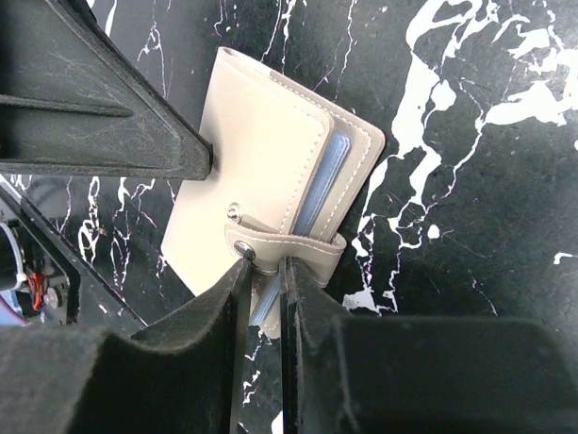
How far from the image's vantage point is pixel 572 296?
103 mm

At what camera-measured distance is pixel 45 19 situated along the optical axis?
0.400 feet

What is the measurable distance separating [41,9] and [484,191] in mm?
154

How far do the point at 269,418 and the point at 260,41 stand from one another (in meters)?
0.177

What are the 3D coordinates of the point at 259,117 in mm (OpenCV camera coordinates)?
(-11, -36, 134)

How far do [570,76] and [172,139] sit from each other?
0.415 feet

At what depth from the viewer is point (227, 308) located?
0.295 ft

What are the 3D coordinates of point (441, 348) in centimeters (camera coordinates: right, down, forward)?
(1.3, 1.2, 3.2)

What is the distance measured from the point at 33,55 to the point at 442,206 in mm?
146

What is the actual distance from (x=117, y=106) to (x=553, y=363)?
14.4cm

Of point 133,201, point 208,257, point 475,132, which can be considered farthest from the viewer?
point 133,201

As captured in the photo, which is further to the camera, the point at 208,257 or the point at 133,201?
the point at 133,201

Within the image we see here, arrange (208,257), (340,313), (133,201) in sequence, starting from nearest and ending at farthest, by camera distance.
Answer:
1. (340,313)
2. (208,257)
3. (133,201)

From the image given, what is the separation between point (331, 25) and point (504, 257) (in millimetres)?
99

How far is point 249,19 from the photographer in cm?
15.7

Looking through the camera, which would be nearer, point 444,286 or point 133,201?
point 444,286

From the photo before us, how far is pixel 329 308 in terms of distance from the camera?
0.090 meters

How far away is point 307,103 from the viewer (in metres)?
0.122

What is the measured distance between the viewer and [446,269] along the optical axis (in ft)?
0.402

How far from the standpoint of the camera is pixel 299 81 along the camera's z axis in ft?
0.480

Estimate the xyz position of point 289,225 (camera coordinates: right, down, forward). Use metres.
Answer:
(0.000, 0.003, 0.133)

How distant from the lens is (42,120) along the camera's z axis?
130 mm

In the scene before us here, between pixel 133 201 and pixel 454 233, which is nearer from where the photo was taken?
pixel 454 233
